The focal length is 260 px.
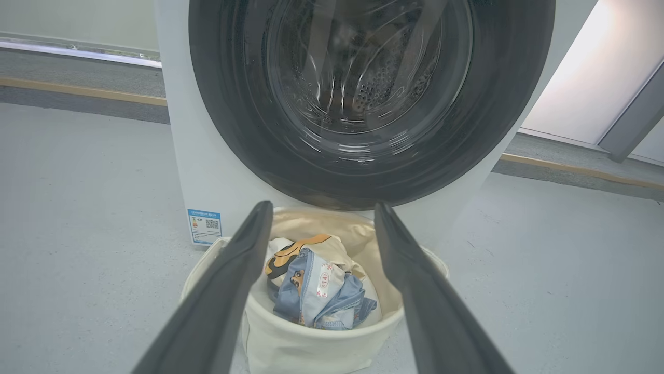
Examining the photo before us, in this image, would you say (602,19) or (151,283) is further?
(602,19)

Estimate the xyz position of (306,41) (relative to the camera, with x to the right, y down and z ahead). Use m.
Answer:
(-0.033, -0.214, 0.388)

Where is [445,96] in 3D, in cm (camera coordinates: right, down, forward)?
(19.4, -14.0, 42.0)

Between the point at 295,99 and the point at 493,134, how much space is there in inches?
12.82

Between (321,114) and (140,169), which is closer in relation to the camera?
(321,114)

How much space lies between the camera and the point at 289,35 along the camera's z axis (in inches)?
14.69

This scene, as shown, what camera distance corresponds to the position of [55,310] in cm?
46.7

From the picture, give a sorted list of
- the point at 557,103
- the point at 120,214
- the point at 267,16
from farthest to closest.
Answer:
the point at 557,103 > the point at 120,214 > the point at 267,16

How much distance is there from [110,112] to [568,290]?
6.128 ft

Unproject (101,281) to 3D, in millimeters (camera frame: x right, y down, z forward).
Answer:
(-481, 212, 529)

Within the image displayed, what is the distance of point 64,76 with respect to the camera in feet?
3.422

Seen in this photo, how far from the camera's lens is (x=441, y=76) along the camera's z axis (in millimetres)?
405

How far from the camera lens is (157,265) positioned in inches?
23.05

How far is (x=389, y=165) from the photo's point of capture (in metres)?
0.459

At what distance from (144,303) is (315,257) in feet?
1.304

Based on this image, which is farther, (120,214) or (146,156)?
(146,156)

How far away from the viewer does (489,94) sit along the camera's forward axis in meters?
0.378

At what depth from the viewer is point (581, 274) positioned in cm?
82.9

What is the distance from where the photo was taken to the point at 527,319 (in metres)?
0.656

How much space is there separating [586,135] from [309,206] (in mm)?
1899

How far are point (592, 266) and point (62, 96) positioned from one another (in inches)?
86.21

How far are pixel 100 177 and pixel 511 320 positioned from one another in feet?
4.081

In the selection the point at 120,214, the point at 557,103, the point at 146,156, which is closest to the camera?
the point at 120,214
